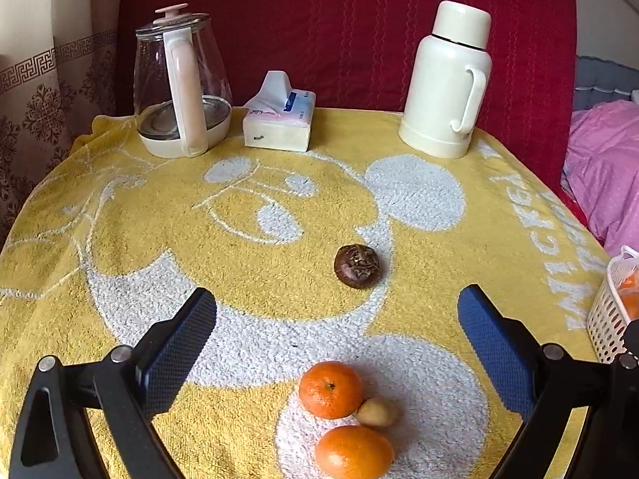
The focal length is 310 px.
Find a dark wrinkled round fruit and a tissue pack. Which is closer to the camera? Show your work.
Dark wrinkled round fruit: pixel (357, 265), depth: about 24.9 cm
Tissue pack: pixel (277, 120), depth: about 39.9 cm
Depths: 24.9 < 39.9
Answer: dark wrinkled round fruit
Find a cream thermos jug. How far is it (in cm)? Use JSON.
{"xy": [451, 73], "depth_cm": 39.1}
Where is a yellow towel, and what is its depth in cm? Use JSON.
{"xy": [110, 245], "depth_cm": 24.2}
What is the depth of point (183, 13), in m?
0.32
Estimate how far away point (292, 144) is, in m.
0.42
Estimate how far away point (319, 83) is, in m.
0.89
